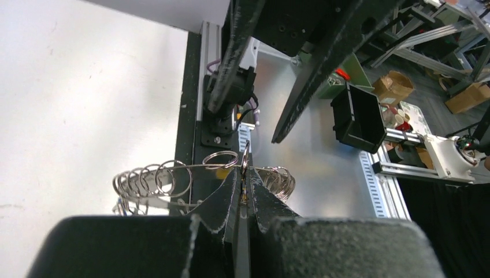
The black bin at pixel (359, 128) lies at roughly 0.743 metres from the camera.
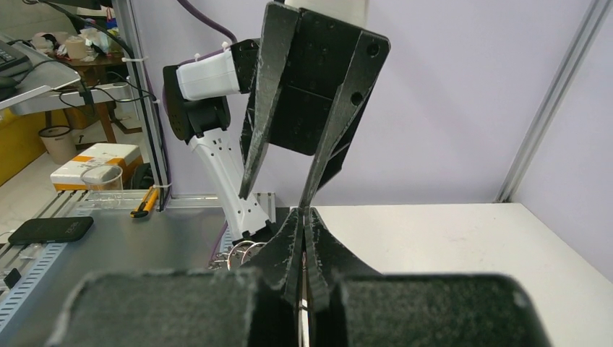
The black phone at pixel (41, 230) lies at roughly 0.696 metres from the camera.
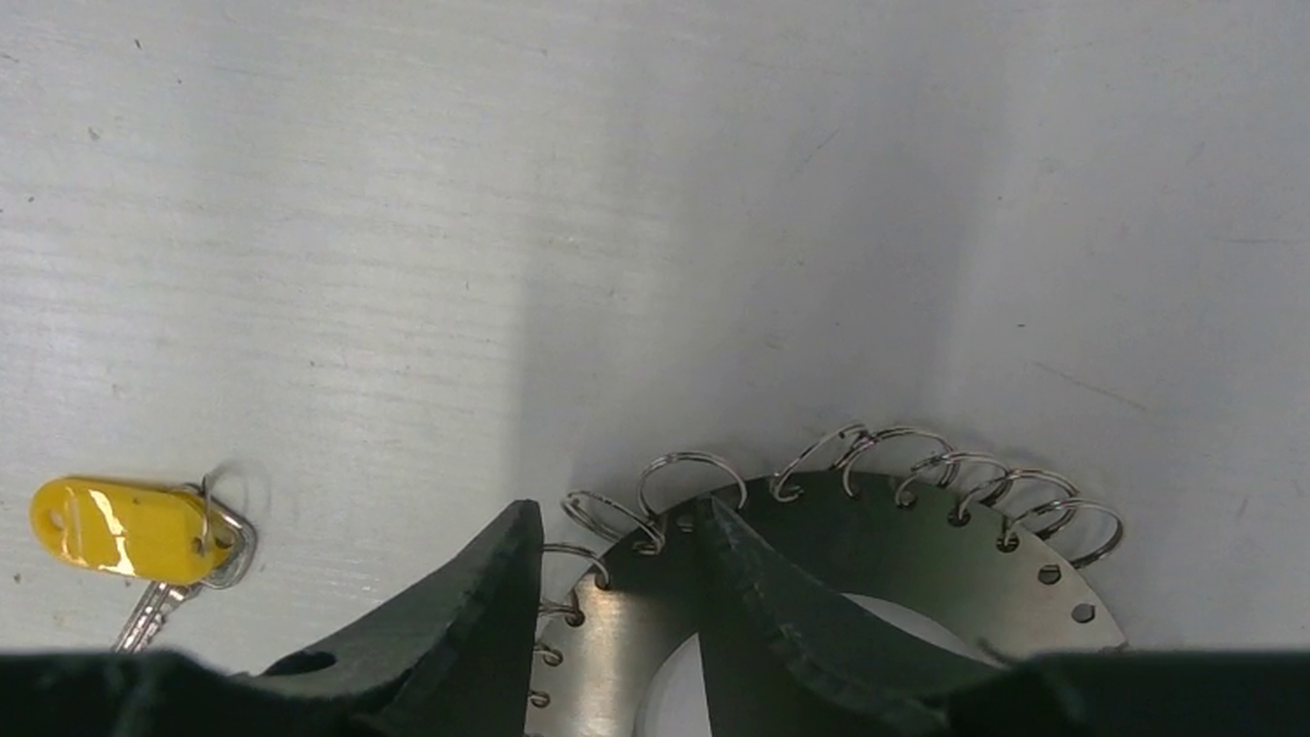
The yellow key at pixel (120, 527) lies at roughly 0.175 metres from the camera.
